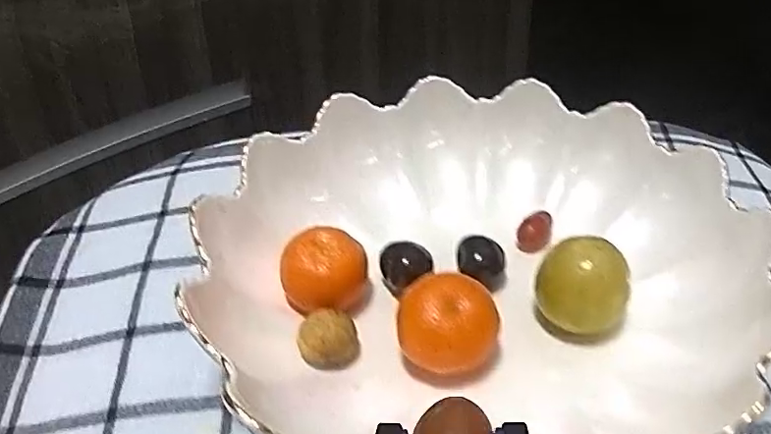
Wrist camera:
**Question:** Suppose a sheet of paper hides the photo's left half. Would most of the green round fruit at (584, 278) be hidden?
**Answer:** no

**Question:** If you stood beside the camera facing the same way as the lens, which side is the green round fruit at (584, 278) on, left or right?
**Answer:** right

